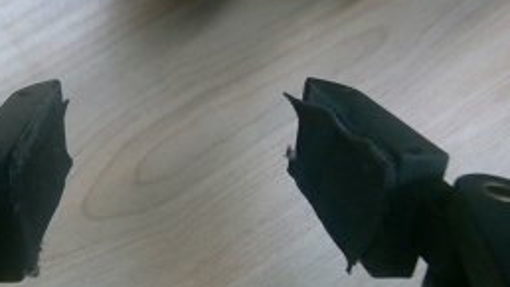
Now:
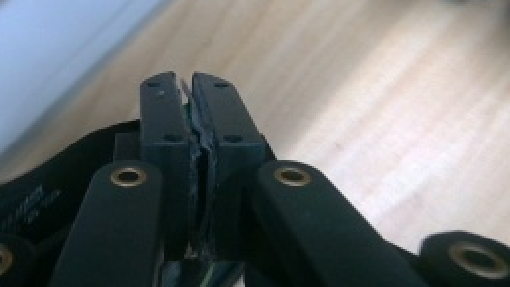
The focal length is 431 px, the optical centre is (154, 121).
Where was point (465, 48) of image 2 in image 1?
out of view
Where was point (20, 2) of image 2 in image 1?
out of view
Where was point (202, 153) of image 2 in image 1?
on the gripper
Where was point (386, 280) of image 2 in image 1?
on the gripper
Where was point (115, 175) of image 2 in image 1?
on the gripper
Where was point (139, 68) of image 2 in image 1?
out of view
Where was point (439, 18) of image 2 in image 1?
out of view
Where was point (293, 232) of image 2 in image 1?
on the gripper
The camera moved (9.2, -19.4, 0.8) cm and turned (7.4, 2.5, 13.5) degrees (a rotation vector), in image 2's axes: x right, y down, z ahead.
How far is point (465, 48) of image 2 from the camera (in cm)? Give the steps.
In image 1: out of view, so can't triangulate
Estimated depth ≈ 19.7 cm
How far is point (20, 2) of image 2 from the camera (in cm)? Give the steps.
In image 1: out of view, so can't triangulate
Estimated depth ≈ 20.2 cm
